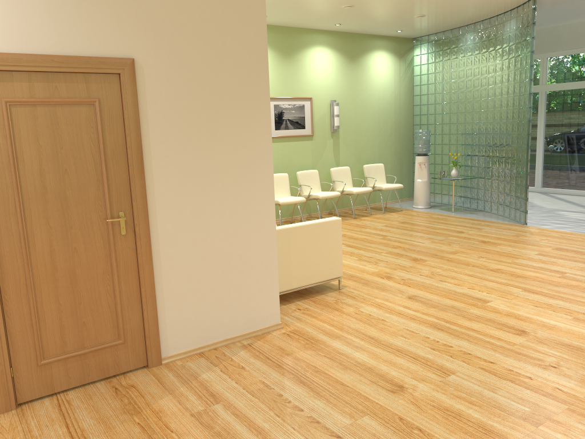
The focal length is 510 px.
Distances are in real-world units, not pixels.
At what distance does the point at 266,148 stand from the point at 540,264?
3673 millimetres

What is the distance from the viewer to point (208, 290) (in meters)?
3.80

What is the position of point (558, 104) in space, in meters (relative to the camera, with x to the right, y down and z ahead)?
(5.67, -2.45, 10.80)

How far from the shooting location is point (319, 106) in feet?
30.4

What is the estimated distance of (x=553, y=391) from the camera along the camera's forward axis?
3.08 m

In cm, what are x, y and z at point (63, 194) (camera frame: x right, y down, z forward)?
(-142, -15, 315)

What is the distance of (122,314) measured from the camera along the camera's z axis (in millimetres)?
3455

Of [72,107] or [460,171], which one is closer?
[72,107]

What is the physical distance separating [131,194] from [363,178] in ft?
23.6

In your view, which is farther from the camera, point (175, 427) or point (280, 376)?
point (280, 376)

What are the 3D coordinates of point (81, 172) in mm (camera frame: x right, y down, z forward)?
(-1331, -297, 3194)

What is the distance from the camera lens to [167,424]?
9.50ft

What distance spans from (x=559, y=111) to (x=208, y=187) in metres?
9.72

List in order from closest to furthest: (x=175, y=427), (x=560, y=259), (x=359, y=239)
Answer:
(x=175, y=427) < (x=560, y=259) < (x=359, y=239)

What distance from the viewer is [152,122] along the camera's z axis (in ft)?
11.2

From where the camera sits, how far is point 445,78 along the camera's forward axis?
387 inches

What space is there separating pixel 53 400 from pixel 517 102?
7617 millimetres

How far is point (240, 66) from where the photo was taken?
3.72 meters

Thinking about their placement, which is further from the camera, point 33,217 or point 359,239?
point 359,239

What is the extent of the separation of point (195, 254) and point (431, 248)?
3.94 meters

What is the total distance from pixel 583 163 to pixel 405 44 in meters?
4.44

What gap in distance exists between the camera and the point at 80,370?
3.34 m

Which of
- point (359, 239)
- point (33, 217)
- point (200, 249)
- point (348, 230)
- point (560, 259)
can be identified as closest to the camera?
point (33, 217)
